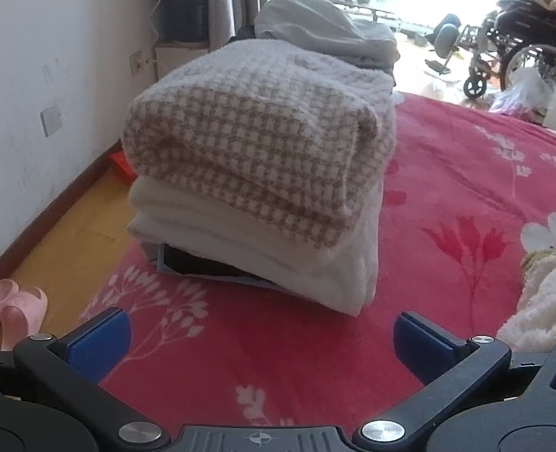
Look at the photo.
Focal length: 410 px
Find the red bed. Give the pixel, then the depth in cm. 452,195, 61 cm
How far off is pixel 338,335 from whoever took this picture? (in cm) Roughly is fine. 41
From where the camera is, is pixel 474,66 the more distant one compared to pixel 140,378? Write 1 for yes and 0 for no. 1
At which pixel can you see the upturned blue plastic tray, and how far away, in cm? upturned blue plastic tray not found
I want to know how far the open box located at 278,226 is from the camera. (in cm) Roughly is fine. not in frame
